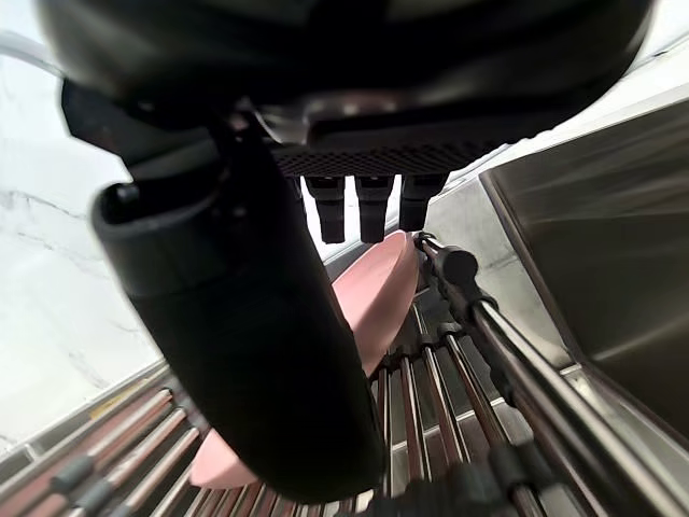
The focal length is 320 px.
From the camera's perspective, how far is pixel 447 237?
0.915 feet

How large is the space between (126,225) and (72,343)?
0.675 metres

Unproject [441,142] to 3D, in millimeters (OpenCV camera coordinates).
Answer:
(17, -23, 61)

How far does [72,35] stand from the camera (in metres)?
0.038

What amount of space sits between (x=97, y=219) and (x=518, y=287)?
292 mm

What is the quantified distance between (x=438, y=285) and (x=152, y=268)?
79 mm

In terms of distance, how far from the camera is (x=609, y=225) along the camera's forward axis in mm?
173

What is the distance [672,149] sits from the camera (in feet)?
0.415

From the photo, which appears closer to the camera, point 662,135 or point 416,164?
point 416,164

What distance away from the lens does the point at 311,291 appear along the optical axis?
56 millimetres

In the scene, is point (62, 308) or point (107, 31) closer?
point (107, 31)

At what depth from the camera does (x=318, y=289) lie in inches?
2.27

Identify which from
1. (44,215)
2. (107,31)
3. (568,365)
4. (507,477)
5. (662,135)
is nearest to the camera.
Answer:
(107,31)

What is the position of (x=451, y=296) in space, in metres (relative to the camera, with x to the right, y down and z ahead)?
(0.029, 0.009, 0.091)

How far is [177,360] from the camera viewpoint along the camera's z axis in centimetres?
5.5

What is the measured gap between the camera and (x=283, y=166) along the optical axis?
0.074 m

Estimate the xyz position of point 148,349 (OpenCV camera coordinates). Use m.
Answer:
(-0.324, 0.139, 0.524)

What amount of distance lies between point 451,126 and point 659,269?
0.177m

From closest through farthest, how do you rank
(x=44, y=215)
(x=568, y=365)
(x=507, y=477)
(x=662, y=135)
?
(x=507, y=477)
(x=662, y=135)
(x=568, y=365)
(x=44, y=215)

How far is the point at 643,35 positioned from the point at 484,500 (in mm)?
86

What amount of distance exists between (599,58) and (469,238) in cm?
24.1

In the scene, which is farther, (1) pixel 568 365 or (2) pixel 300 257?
(1) pixel 568 365

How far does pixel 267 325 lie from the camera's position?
5.3 centimetres
